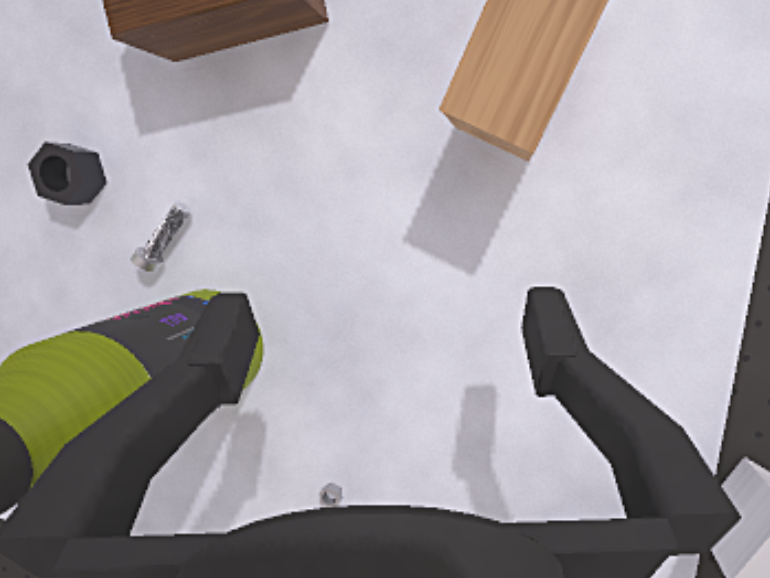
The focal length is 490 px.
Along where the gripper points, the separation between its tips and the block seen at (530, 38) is 0.046 m.
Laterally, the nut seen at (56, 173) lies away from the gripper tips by 0.163 m left.
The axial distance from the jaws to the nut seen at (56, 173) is 0.101 m.
